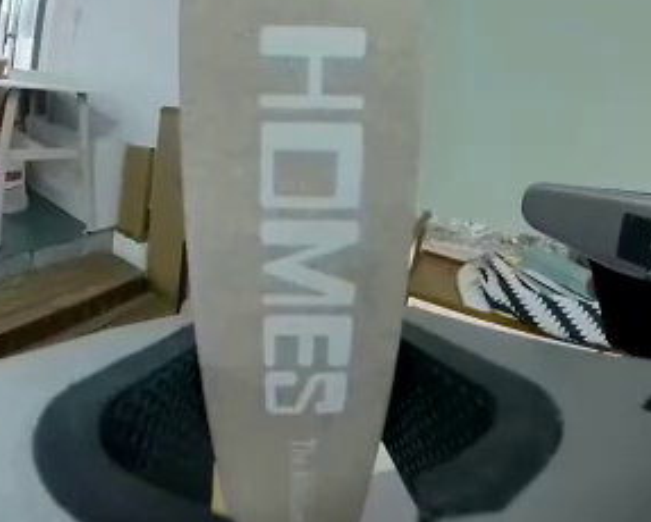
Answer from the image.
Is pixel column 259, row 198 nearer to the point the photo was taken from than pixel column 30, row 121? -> Yes.
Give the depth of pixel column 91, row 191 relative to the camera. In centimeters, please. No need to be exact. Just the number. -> 150
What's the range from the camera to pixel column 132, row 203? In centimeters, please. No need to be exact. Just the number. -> 160
